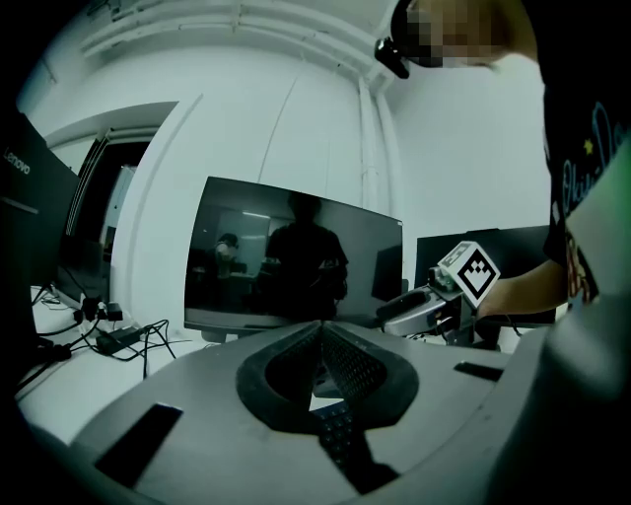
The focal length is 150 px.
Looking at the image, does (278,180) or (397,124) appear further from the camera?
(397,124)

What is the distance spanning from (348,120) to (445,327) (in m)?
1.186

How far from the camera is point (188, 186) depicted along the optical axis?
0.455 m

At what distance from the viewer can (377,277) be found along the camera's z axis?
0.435 meters

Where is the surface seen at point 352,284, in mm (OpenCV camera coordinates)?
(96, 95, 403)

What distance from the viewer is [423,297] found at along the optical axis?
22.5 centimetres

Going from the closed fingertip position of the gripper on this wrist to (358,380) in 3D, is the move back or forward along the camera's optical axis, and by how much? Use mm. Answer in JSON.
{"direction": "back", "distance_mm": 43}

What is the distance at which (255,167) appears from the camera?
1.853ft

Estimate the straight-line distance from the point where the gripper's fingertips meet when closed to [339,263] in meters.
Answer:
0.290

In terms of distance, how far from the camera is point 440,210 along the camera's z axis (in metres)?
0.750

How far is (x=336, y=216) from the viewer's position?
405 mm

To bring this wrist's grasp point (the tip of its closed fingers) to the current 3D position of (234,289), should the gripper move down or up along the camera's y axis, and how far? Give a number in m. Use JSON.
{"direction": "down", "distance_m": 0.034}

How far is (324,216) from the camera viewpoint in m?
0.393

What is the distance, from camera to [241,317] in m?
0.299

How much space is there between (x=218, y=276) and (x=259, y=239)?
0.416 ft

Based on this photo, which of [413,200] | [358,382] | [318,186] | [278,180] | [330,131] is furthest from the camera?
[413,200]

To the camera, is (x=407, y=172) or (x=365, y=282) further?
(x=407, y=172)

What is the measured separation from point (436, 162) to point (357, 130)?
585 millimetres

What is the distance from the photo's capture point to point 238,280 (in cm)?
30.7

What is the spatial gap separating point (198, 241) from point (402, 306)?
451 millimetres

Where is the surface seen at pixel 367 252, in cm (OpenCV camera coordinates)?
(14.7, 0.4, 43.0)

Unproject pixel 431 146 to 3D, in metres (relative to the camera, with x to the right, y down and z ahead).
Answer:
(0.832, -0.766, 0.800)

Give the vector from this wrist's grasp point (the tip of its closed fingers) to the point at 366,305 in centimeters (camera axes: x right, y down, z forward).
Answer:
(13.4, 10.8, 30.3)

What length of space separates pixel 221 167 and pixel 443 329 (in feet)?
2.696

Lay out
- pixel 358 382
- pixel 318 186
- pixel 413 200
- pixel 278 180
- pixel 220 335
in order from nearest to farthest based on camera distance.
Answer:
pixel 358 382, pixel 220 335, pixel 278 180, pixel 318 186, pixel 413 200

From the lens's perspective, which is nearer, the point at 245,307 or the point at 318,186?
the point at 245,307

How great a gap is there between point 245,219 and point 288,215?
10.5cm
